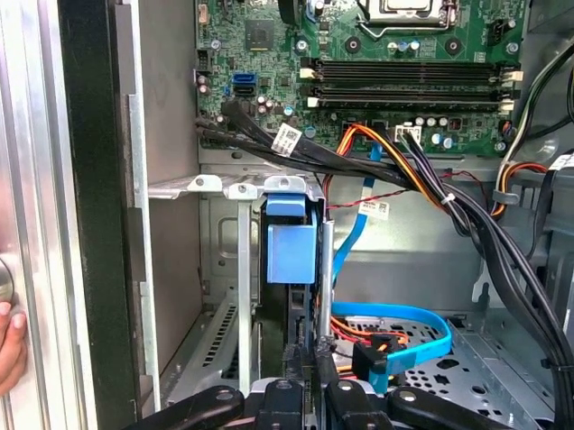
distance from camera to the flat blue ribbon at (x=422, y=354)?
Somewhere near 14.6 centimetres.

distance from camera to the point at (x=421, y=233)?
Somewhere near 31.2 centimetres.

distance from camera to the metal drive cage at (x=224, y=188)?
Somewhere near 15.2 centimetres.

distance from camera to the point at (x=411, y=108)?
Somewhere near 27.1 centimetres.

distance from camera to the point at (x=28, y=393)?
Somewhere near 35.6 centimetres.

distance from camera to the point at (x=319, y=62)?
Somewhere near 26.1 centimetres.

